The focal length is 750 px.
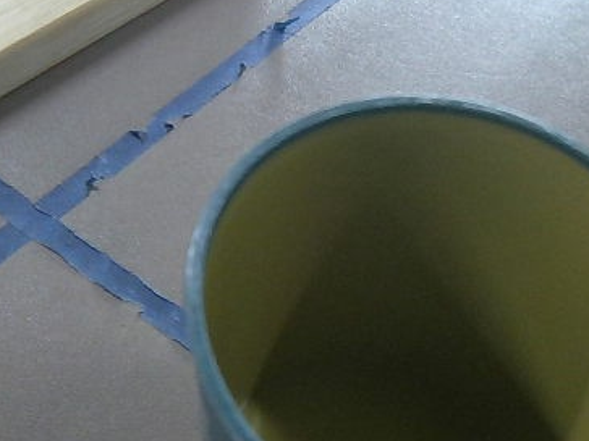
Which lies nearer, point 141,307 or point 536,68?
point 141,307

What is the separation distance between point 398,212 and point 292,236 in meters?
0.024

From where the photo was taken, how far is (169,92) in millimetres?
274

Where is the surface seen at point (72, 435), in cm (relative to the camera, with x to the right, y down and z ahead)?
(-5.7, 5.5, 19.1)

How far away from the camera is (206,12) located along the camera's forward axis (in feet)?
0.999

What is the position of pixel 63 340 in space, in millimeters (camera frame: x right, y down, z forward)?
(-64, 33, 209)

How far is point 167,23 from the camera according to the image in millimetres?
297

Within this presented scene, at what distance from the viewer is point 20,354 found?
20.5 cm

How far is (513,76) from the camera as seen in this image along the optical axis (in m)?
0.299

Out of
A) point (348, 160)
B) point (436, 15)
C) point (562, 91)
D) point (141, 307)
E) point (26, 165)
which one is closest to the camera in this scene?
point (348, 160)

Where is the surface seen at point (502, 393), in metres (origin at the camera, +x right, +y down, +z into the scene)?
(0.051, 0.042, 0.179)

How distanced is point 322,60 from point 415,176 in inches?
6.01

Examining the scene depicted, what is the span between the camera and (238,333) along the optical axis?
0.162 metres

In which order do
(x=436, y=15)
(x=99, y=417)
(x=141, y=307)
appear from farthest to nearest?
(x=436, y=15)
(x=141, y=307)
(x=99, y=417)

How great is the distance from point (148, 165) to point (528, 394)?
143 mm

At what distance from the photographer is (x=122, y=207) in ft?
0.785

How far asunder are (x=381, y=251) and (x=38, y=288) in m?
0.106

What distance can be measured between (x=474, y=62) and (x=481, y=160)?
16.8 cm

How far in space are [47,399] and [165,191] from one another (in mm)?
78

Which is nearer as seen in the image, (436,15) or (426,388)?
(426,388)

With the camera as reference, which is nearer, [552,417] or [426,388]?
[552,417]

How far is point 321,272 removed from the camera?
0.170m

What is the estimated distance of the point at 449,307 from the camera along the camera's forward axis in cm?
17.7
